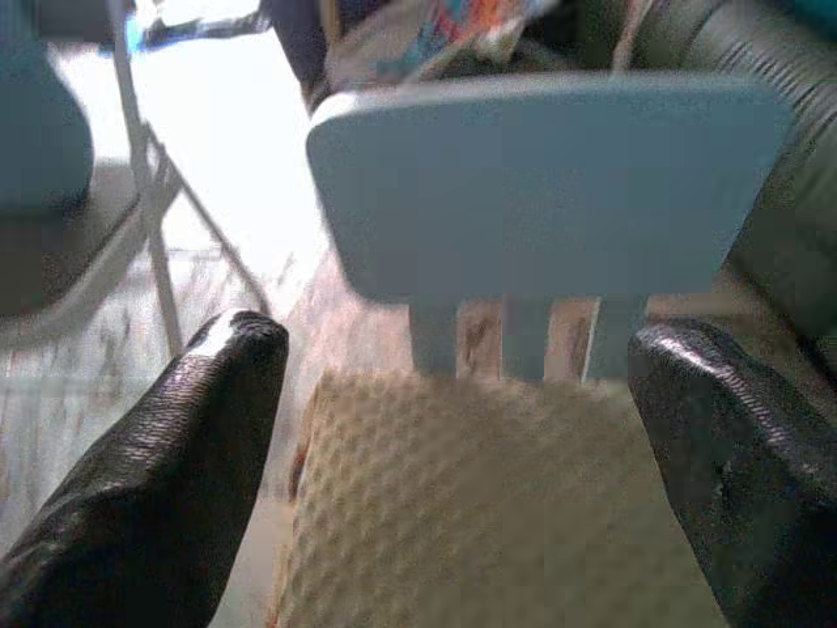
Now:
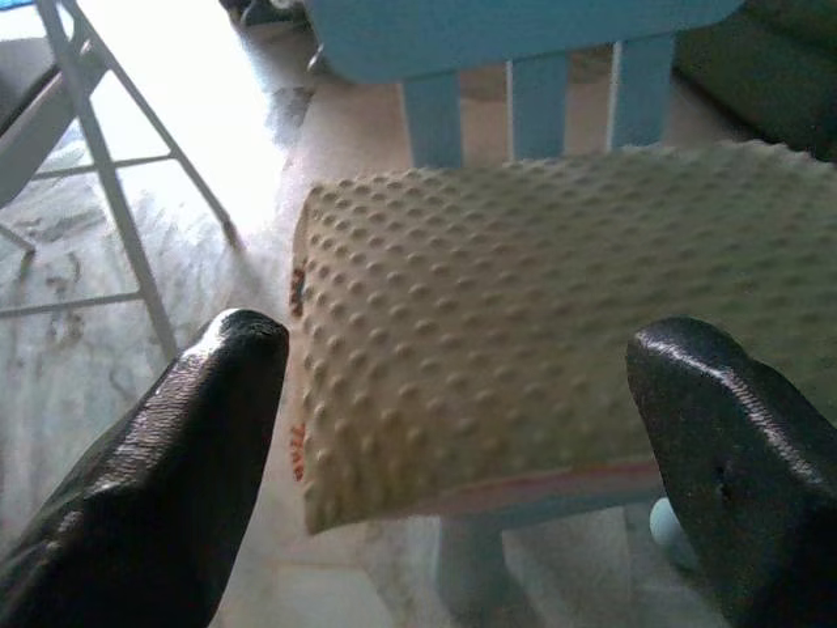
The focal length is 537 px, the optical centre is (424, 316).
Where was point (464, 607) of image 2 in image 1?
out of view
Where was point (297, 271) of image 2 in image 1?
[301, 457]
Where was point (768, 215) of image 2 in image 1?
hidden
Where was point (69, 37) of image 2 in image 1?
[153, 173]
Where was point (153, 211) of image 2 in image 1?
[200, 282]
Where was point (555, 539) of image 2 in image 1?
out of view
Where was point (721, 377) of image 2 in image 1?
on the gripper
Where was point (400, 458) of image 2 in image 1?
out of view
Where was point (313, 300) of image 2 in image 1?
[307, 499]
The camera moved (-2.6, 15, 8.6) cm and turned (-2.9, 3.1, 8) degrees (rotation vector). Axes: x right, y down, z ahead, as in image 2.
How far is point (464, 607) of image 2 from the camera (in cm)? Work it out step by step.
Match in image 1: out of view, so can't triangulate
Estimated depth ≈ 59.3 cm
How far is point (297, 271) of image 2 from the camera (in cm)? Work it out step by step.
Match in image 1: (301, 457)
Lens distortion: small
Without the rotation = (301, 457) rotated by (2.9, -3.1, -8) degrees = (291, 448)
Parallax in y = 448 − 271 = 177 px
Pixels from centre = 448 − 316 = 132 px
Depth = (focal length × move down − pixels from centre × move ahead) ÷ parallax = (537 × 15 − 132 × 8.6) ÷ 177 = (8055 − 1135.2) ÷ 177 = 6919.8 ÷ 177 = 39.1 cm
